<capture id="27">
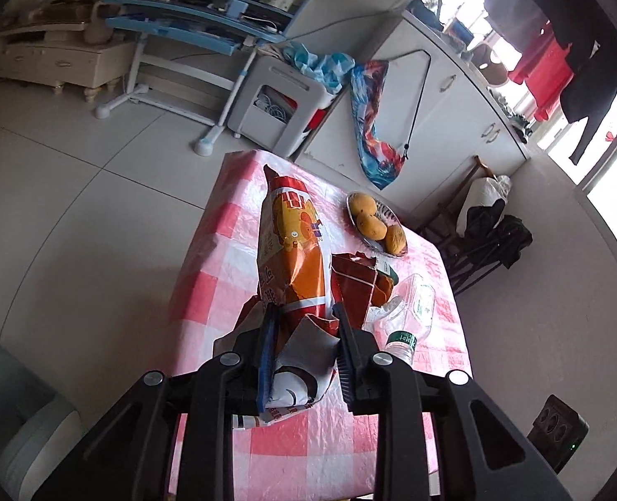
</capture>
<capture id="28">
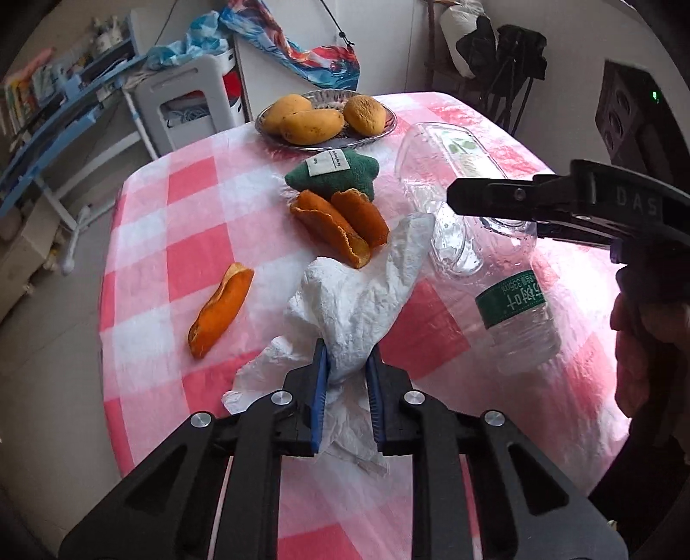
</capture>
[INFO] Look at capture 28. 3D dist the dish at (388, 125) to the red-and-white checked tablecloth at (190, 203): 21.4 cm
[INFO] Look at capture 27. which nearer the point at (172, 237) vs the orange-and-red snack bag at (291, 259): the orange-and-red snack bag at (291, 259)
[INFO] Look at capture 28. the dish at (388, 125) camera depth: 24.6 cm
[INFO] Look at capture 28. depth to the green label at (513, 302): 9.9 cm
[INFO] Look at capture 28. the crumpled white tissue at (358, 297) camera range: 11.9 cm
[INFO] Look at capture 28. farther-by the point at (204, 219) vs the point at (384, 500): 9.5 cm
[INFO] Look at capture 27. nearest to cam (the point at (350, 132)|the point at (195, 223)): the point at (195, 223)
